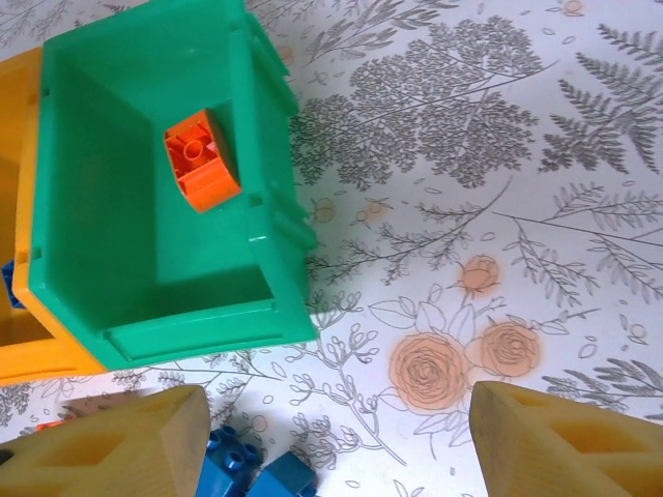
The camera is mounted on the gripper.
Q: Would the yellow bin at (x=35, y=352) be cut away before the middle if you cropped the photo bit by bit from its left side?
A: yes
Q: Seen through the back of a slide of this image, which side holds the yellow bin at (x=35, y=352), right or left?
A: right
